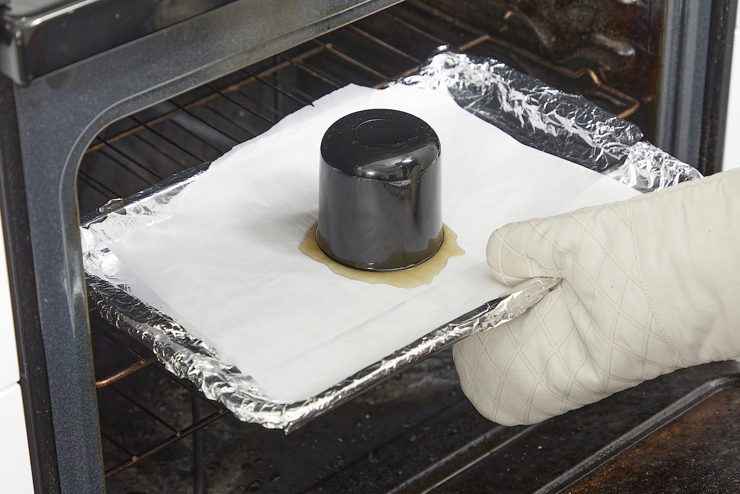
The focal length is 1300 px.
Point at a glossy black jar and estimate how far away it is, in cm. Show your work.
Position in the image: (380, 190)
Edges: (380, 108), (380, 270)
Apparent span = 270 - 108 = 162 px
Real span ≈ 10.5 cm
Depth = focal length × real span / apparent span = 1300 × 10.5 / 162 = 84.3 cm
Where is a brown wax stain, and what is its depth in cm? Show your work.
Position in the image: (387, 276)
Edges: (298, 248), (462, 254)
Apparent span = √((462 - 298)² + (254 - 248)²) = 164 px
Real span ≈ 11.1 cm
Depth = focal length × real span / apparent span = 1300 × 11.1 / 164 = 88.0 cm
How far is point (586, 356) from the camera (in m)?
0.84
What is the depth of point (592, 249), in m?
0.81
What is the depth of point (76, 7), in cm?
63.8
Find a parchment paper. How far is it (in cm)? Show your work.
Position in the image: (296, 292)
Edges: (137, 296), (629, 188)
Apparent span = √((629 - 137)² + (296 - 188)²) = 504 px
Real span ≈ 34.6 cm
Depth = focal length × real span / apparent span = 1300 × 34.6 / 504 = 89.2 cm
